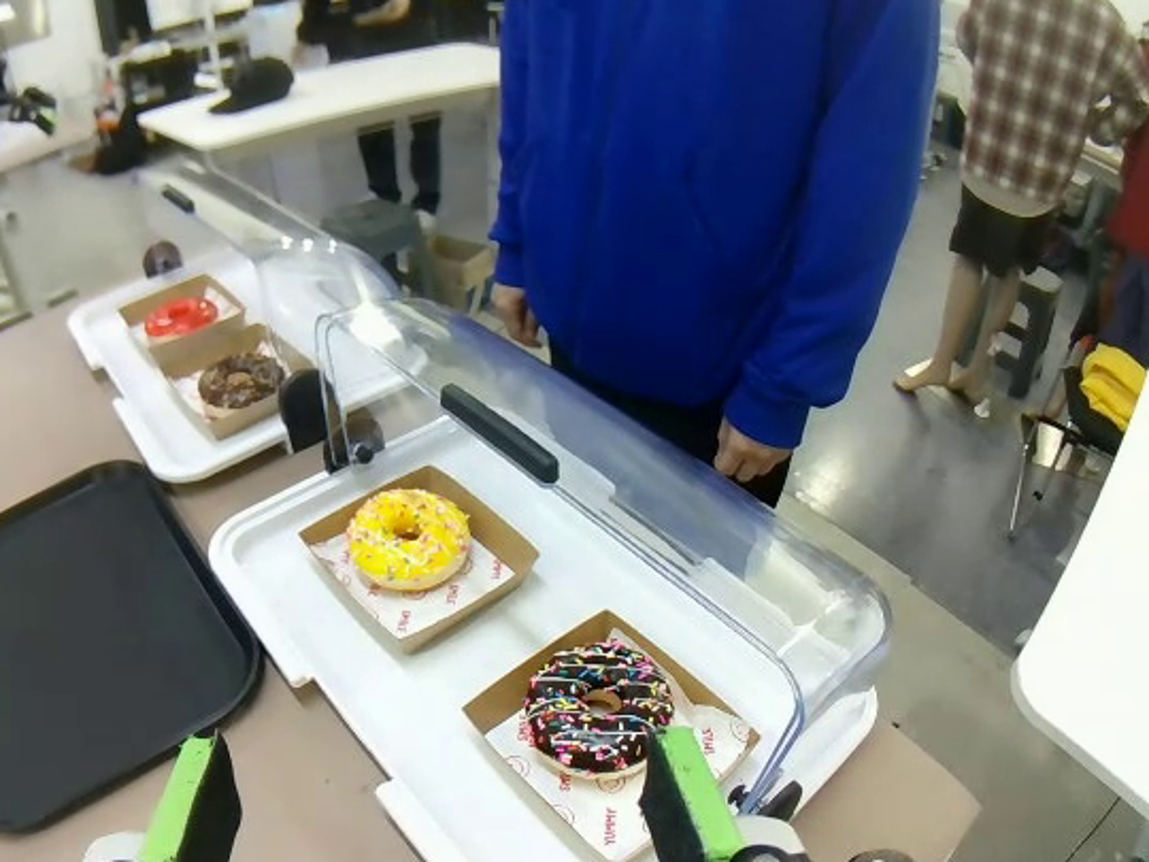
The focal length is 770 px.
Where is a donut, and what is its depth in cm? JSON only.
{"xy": [409, 537], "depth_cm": 59.6}
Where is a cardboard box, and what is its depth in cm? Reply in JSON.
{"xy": [490, 526], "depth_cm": 60.4}
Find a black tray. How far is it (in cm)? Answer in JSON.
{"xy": [88, 643], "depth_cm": 55.0}
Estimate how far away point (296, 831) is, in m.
0.44
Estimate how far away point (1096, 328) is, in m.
1.44
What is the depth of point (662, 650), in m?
0.50
